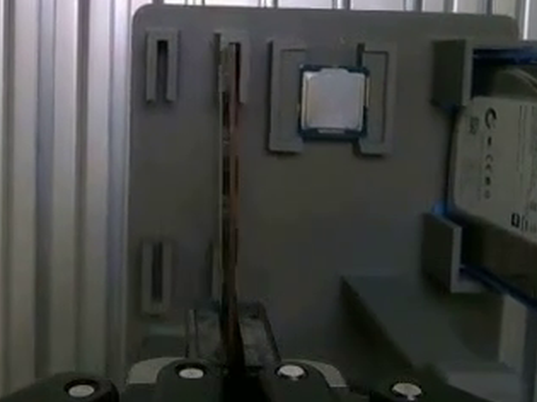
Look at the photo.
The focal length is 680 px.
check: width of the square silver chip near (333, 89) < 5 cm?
yep
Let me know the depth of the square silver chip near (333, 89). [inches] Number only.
13.6
